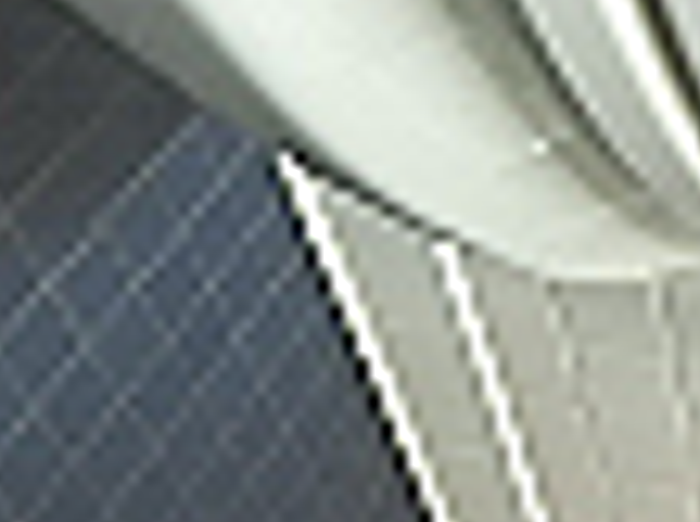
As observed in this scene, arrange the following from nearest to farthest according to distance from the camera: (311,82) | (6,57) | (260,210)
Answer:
(311,82) < (6,57) < (260,210)

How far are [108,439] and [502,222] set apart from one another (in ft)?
1.718

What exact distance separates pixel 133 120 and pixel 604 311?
34.2 centimetres

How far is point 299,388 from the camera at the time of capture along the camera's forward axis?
895 millimetres

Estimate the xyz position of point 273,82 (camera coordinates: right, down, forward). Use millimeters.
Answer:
(-14, -31, 201)

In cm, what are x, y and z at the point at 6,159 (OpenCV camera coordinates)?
(-19.5, -5.8, 64.2)

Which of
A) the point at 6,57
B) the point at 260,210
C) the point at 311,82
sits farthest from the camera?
the point at 260,210

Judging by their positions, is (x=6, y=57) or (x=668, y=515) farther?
(x=668, y=515)

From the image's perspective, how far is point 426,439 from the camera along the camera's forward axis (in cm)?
102.8

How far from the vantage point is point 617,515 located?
95.2 centimetres

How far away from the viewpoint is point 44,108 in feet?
2.170

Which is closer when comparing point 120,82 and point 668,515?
point 120,82

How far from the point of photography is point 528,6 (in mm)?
172

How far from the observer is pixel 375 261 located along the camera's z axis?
886mm

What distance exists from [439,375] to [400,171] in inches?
29.05

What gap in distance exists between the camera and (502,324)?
34.11 inches

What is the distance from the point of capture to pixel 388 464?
102.1 cm

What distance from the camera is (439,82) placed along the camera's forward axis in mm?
199

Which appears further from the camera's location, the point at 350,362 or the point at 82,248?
the point at 350,362

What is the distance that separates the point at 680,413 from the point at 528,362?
0.384 ft

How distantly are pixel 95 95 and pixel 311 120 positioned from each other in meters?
0.508

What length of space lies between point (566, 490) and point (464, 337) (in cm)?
17.5

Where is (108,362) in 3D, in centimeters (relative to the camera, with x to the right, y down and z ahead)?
(-15.4, 6.5, 71.8)
